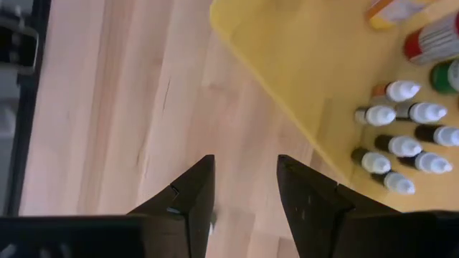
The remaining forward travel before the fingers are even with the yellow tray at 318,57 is 6 in.
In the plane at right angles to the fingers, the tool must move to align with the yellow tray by 3 in to the right and 2 in up.
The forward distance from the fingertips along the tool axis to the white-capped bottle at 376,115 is 4 in.
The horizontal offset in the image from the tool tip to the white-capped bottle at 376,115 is 5 in to the right.
